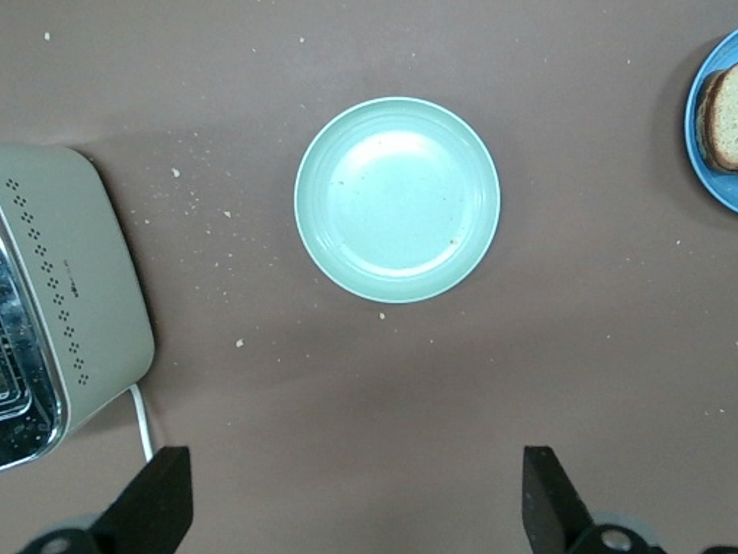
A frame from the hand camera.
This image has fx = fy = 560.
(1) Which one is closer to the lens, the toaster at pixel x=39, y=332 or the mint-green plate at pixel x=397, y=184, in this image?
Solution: The toaster.
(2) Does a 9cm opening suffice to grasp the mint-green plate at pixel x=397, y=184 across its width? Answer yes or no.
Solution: No.
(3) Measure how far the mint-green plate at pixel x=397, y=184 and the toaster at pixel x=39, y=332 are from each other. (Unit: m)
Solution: 0.326m.
